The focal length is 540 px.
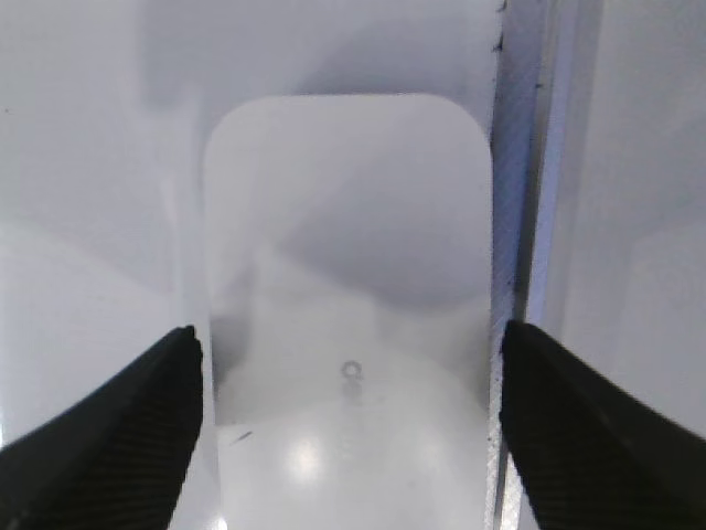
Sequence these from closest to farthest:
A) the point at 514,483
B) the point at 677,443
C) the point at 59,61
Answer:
the point at 677,443 → the point at 59,61 → the point at 514,483

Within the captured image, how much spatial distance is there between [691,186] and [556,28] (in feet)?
0.191

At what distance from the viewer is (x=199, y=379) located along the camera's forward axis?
0.377 feet

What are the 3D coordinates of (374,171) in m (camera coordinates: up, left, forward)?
(0.015, -0.004, 0.108)

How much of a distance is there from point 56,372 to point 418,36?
0.133 m

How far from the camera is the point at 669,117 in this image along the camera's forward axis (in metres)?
0.146

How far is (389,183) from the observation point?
0.356 feet

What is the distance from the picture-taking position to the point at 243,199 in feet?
0.358

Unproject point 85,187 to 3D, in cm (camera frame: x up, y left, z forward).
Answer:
(1.5, 7.0, 14.2)

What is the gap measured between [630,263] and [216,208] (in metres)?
0.115

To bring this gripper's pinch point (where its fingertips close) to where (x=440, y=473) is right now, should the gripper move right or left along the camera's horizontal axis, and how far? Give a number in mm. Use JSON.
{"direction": "right", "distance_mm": 20}

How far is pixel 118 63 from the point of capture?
13.6cm

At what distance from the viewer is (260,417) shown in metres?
0.116

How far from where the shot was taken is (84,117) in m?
0.138

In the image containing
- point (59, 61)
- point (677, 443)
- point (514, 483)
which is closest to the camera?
point (677, 443)

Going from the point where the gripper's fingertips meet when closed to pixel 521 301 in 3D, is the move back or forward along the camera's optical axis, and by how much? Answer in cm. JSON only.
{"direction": "forward", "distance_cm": 2.9}

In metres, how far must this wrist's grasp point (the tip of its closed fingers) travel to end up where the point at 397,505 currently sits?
0.035

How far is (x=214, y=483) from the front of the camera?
6.28 inches

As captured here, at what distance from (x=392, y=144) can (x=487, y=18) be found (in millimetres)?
52

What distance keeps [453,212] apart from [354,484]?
2.50 inches

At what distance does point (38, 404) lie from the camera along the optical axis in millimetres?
153

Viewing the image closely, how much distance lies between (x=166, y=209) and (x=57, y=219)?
2.8 cm

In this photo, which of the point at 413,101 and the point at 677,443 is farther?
the point at 413,101

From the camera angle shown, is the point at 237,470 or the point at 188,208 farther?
the point at 188,208

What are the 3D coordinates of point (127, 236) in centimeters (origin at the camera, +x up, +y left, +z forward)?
(0.2, 6.1, 14.5)

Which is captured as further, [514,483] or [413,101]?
[514,483]

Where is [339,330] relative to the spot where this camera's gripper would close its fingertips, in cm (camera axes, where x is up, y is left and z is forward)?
(0.8, 0.2, -0.9)
